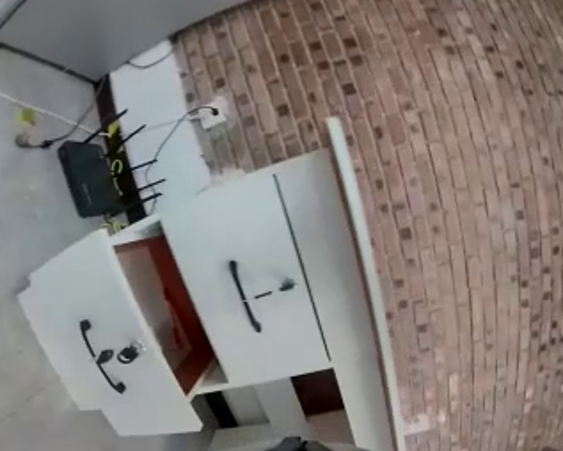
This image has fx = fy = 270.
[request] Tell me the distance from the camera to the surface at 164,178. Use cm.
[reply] 98.8
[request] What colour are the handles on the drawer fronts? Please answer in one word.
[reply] Black
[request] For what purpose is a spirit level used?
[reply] A spirit level is used to check whether a surface is horizontal or vertical.
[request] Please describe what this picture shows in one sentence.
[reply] The picture shows a tilted view of a white piece of furniture with one drawer pulled out, standing against a brick-patterned wall near a dark device with antennas.
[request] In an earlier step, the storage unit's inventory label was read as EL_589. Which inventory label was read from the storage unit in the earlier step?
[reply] The inventory label was read as EL_589.
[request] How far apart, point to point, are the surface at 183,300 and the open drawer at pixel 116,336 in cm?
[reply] 26.6
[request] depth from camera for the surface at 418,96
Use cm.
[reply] 89.4
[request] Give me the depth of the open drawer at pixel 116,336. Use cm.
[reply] 29.7
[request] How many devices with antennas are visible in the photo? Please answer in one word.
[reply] One
